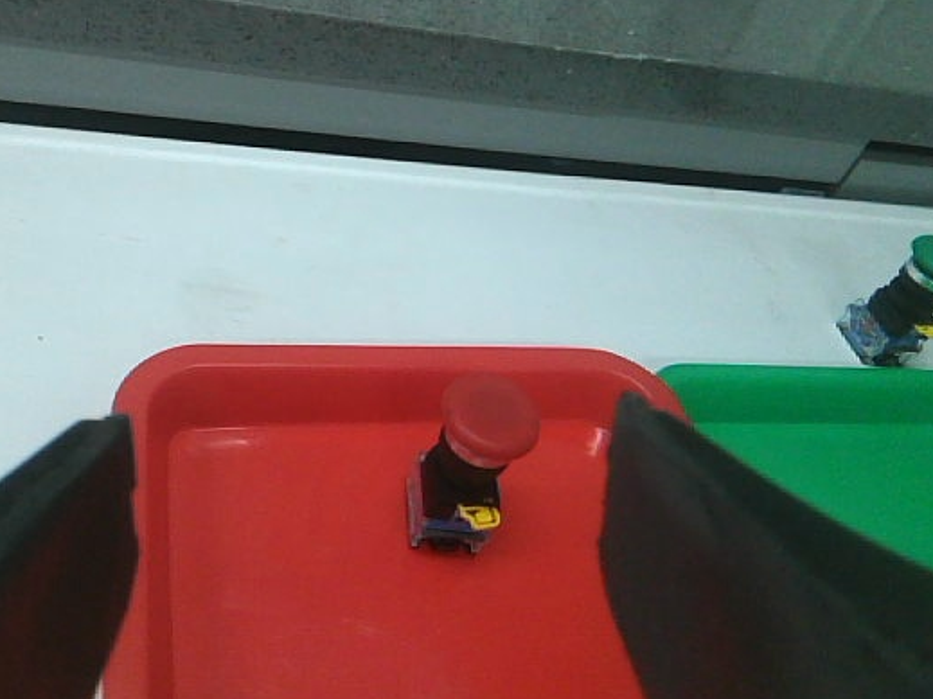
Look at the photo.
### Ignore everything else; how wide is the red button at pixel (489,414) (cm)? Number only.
3.7

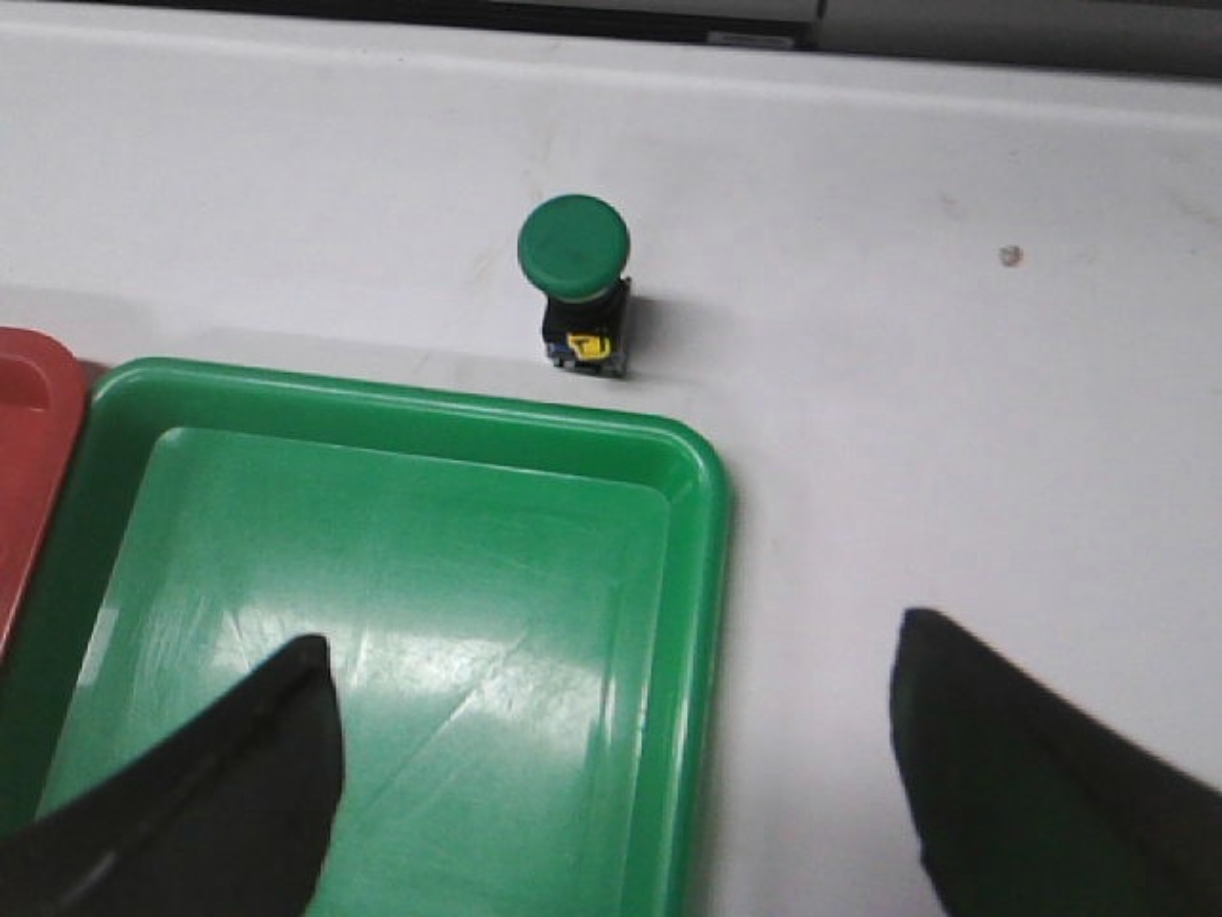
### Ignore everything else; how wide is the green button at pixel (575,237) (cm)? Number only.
3.7

